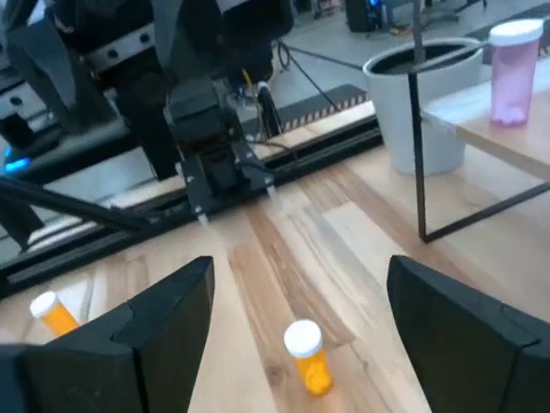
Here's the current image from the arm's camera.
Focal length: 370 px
<question>Relative to the fingertips, is the orange medicine bottle @ (303, 336) or the pink medicine bottle @ (513, 34) nearer?</question>
<answer>the orange medicine bottle</answer>
